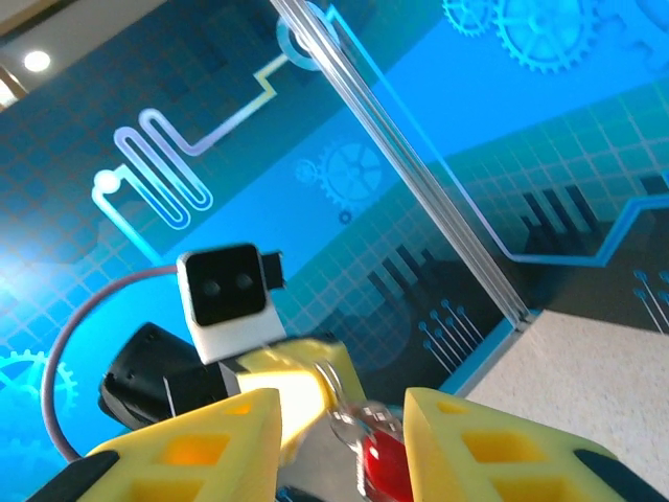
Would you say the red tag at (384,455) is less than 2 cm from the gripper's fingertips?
no

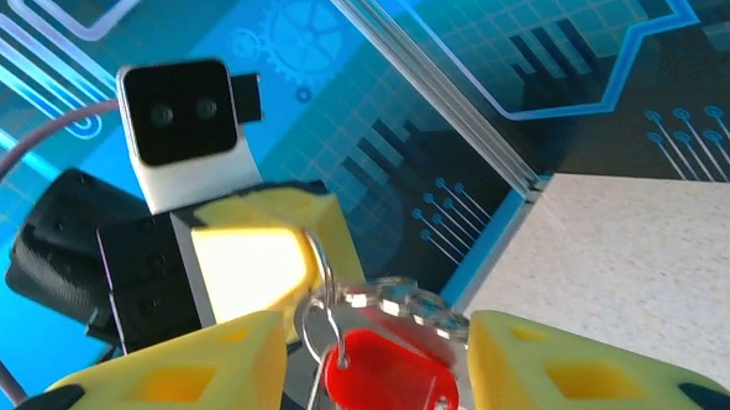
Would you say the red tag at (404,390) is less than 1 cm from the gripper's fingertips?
no

